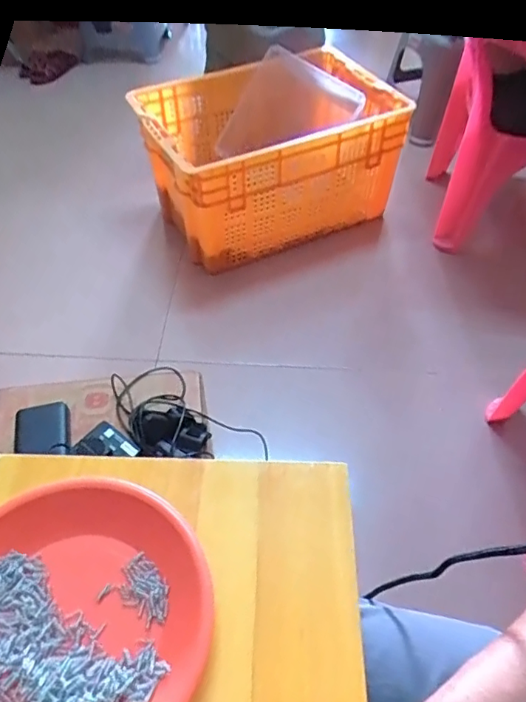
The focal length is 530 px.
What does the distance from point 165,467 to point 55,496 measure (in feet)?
0.289

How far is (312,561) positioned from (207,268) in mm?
1009

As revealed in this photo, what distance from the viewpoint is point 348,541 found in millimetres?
417

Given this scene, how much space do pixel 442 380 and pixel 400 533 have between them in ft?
1.070

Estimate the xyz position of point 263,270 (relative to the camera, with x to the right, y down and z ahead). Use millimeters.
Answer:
(1, -209, 1388)

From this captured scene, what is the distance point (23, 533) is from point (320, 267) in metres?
1.141

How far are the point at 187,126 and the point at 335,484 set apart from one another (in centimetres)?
128.8

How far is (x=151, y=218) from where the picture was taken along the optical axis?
1.479 meters

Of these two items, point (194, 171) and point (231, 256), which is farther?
point (231, 256)

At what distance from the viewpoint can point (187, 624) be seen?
0.369 m

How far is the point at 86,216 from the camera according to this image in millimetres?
1465

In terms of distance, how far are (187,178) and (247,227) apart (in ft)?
0.656

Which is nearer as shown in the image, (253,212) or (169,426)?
(169,426)

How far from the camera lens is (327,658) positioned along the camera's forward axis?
365mm

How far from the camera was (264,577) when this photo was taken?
0.390 metres

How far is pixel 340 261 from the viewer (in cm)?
143.8

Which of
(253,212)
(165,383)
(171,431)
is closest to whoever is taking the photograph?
(171,431)

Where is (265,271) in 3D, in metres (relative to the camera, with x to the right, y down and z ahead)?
(0.007, -0.207, 1.389)

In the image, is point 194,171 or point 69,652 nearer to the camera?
point 69,652

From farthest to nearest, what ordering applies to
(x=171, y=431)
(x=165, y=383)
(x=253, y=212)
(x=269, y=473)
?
(x=253, y=212) > (x=165, y=383) > (x=171, y=431) > (x=269, y=473)

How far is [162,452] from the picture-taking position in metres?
0.717

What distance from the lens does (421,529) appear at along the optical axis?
102.8 cm

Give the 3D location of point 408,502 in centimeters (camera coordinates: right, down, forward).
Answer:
(28.5, 29.6, 104.7)
